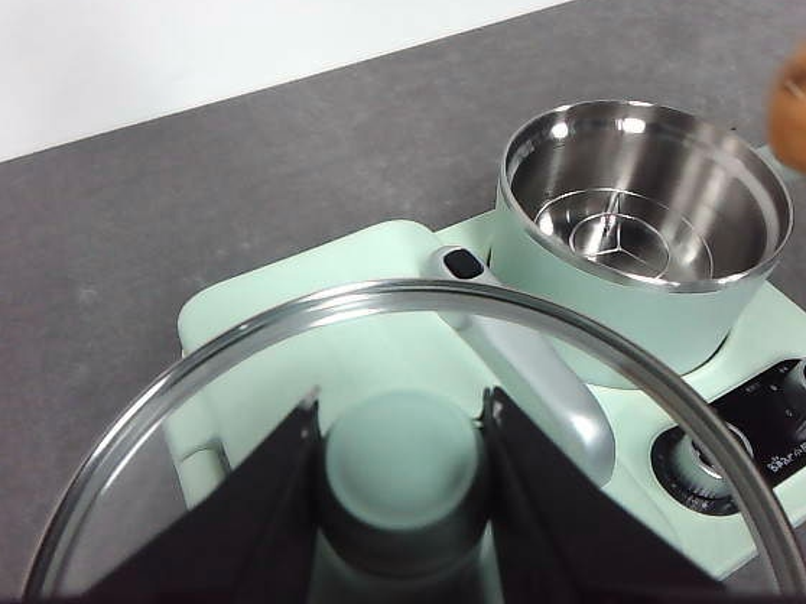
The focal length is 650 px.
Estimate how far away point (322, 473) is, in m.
0.104
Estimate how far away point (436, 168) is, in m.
0.596
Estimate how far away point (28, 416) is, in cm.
42.2
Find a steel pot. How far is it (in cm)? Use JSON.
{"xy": [643, 217], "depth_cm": 43.0}
